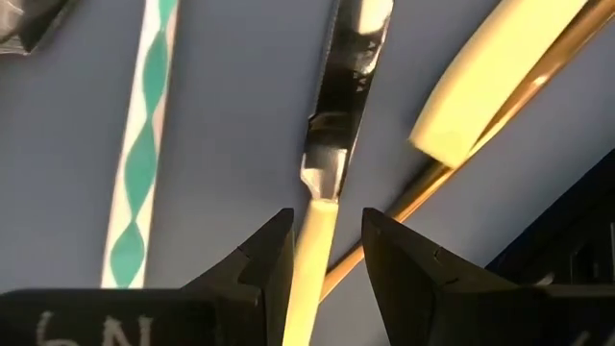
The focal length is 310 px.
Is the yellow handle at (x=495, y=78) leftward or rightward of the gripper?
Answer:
right
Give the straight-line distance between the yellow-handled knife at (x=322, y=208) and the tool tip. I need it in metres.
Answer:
0.008 m
